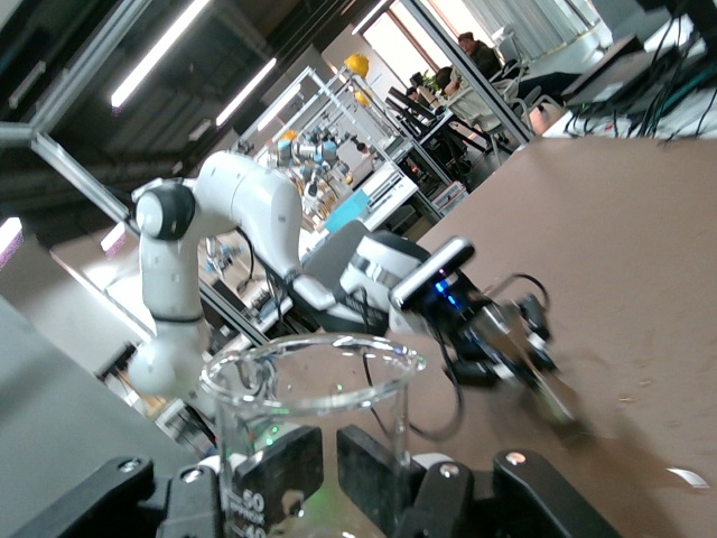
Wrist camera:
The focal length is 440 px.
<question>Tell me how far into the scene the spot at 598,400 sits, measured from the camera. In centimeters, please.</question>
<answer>Approximately 48.2 cm</answer>
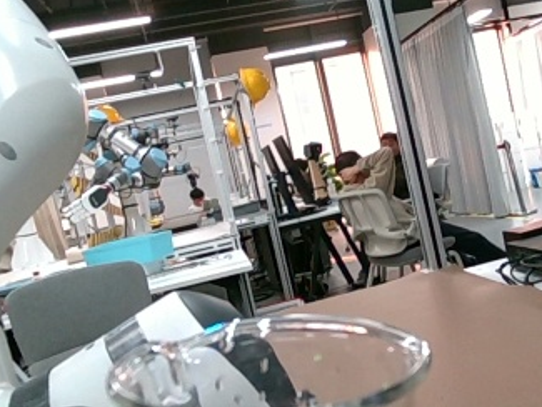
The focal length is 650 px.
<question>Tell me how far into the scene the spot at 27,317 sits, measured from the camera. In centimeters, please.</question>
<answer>Approximately 218.2 cm</answer>
